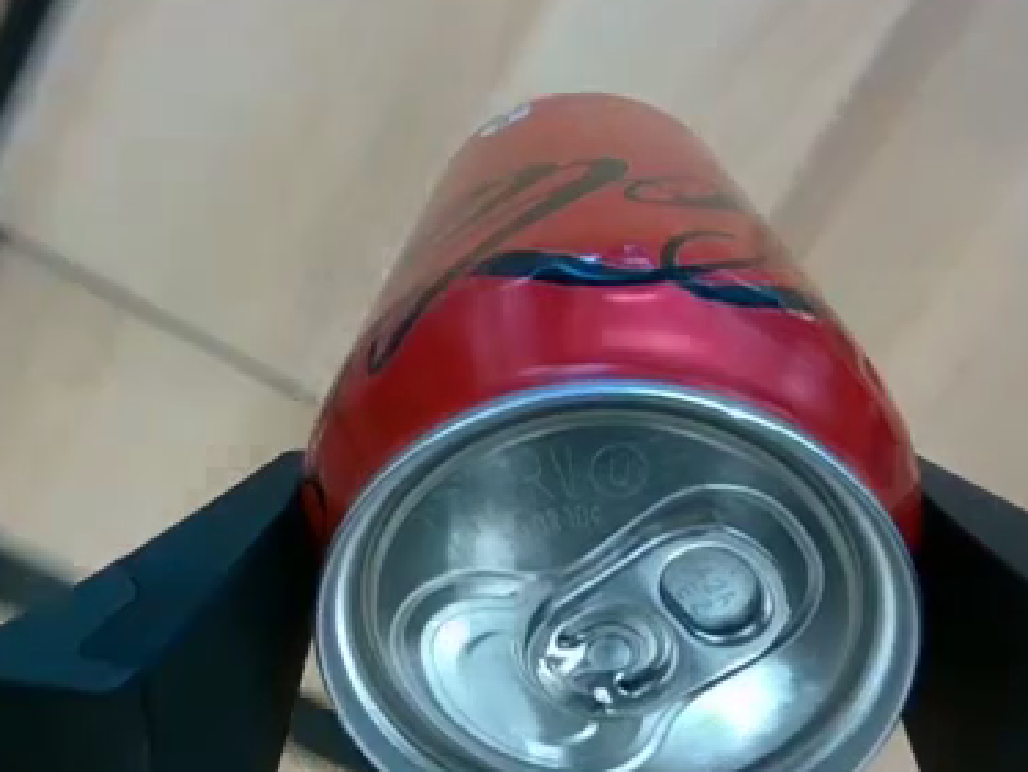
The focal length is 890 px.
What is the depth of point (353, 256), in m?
0.25
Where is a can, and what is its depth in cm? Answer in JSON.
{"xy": [614, 501], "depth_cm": 7.1}
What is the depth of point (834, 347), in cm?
7.7
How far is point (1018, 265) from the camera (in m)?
0.31
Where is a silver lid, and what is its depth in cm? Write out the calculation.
Pixel: (619, 608)
Opposite edges: (322, 600), (913, 600)
Span in the image = 913 - 322 = 591 px
Real span ≈ 4.9 cm
Depth = focal length × real span / span in the image = 890 × 4.9 / 591 = 7.4 cm
